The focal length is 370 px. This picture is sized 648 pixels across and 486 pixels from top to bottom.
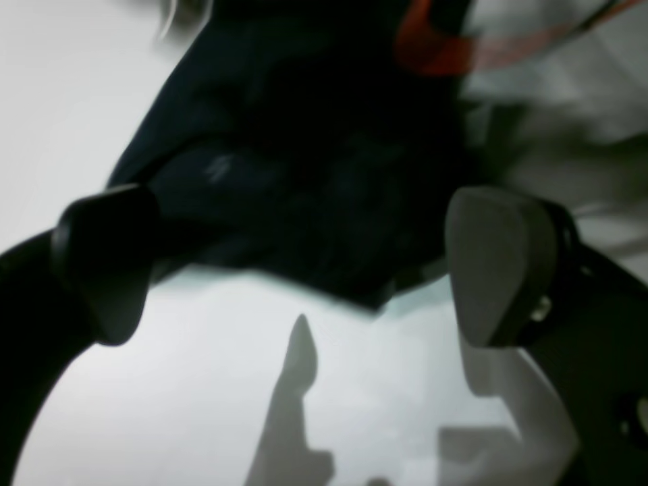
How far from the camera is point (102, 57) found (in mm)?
386

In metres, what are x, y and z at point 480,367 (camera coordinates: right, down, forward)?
(0.091, 0.073, 0.216)

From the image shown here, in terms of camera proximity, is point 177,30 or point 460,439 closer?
point 460,439

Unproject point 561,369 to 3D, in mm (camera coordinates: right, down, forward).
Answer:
(44, 24, 69)

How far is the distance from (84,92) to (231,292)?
0.941 feet

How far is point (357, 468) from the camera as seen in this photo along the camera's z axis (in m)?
0.22

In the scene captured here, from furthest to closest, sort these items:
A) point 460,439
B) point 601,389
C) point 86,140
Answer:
1. point 86,140
2. point 460,439
3. point 601,389

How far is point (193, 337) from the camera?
10.33 inches

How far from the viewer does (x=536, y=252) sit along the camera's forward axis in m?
0.06

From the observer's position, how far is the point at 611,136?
23.9 cm

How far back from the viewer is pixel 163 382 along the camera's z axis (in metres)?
0.26

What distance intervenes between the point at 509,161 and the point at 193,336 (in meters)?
0.25

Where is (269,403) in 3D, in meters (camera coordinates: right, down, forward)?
(-0.036, 0.105, 0.237)

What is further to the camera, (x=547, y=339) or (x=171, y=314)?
(x=171, y=314)

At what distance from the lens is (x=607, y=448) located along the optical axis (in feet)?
0.20

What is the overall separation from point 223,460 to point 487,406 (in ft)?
0.54

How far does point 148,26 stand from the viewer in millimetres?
386

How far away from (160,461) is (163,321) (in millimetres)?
94

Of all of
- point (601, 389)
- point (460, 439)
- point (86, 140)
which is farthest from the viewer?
point (86, 140)

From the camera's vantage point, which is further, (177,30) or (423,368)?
(177,30)

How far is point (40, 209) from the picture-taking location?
33.3 cm

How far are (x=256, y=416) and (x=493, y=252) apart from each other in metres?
0.21

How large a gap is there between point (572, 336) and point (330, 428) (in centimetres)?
19.1
